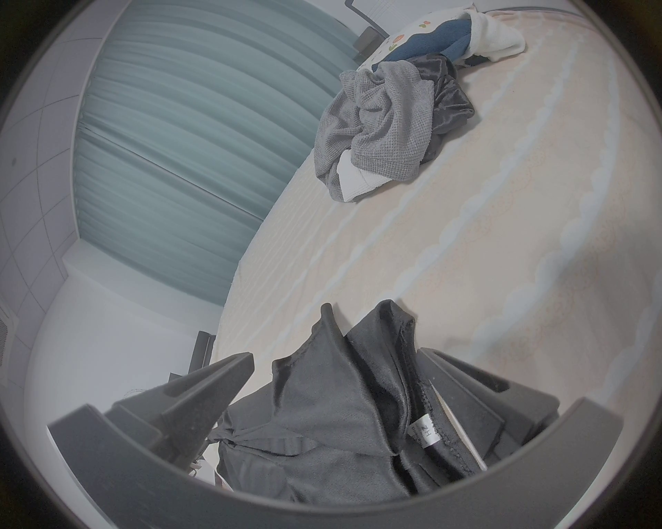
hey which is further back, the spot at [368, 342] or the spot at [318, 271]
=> Farther: the spot at [318, 271]
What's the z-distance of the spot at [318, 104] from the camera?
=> Maybe 103.4 centimeters.
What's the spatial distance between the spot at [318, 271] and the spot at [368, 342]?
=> Around 16.2 centimeters.
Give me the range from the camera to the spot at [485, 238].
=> About 10.4 centimeters.
